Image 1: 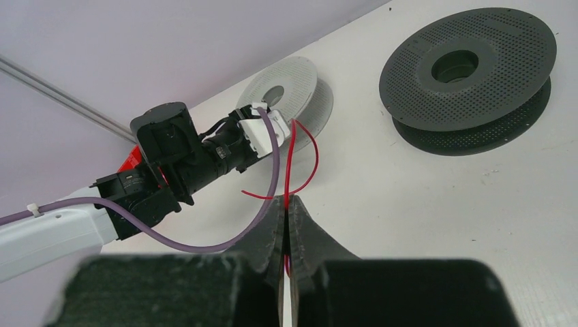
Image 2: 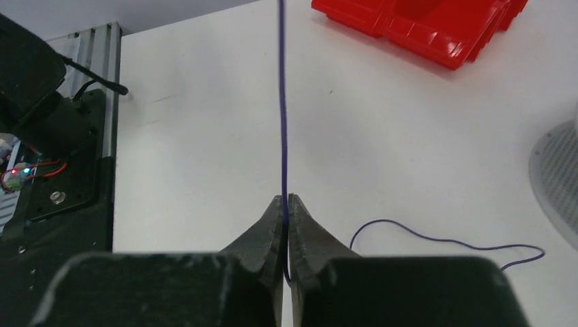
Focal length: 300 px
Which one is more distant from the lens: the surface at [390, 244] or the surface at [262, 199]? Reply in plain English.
The surface at [262, 199] is further away.
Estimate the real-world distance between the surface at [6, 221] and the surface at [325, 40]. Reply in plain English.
Around 449 millimetres, point to point.
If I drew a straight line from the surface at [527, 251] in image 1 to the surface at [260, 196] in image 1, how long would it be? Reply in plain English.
Roughly 396 millimetres.
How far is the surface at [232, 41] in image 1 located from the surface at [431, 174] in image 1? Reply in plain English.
About 576 millimetres apart.
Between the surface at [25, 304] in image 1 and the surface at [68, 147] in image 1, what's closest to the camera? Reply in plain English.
The surface at [25, 304] in image 1, I think.
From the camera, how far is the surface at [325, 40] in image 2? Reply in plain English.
I'd estimate 443 millimetres.
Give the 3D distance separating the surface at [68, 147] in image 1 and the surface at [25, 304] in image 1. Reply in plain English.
Best guess: 426 millimetres.
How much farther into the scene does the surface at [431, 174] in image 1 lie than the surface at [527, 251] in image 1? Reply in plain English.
96 millimetres behind.
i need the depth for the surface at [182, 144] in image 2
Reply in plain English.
That's 346 millimetres.
